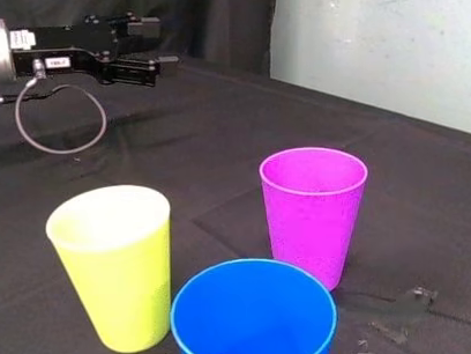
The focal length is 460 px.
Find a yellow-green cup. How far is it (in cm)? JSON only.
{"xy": [110, 231], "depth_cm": 26.5}
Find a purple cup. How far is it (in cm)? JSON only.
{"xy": [318, 231], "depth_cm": 26.3}
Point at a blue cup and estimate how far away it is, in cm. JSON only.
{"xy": [254, 321], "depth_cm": 21.6}
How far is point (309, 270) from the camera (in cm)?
28.4
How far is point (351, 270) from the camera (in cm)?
32.0
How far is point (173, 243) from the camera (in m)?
0.36
